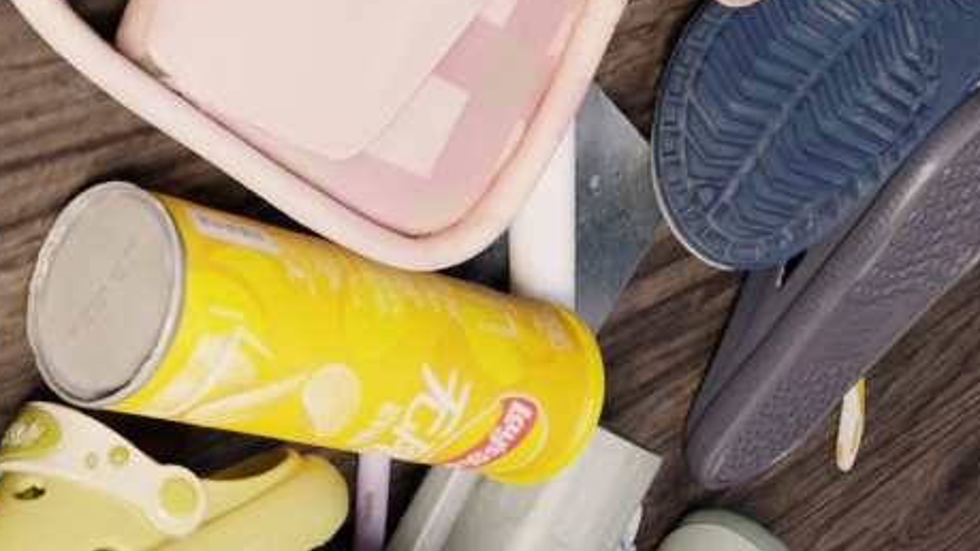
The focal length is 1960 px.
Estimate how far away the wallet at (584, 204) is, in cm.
81.7
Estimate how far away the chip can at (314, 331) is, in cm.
66.6
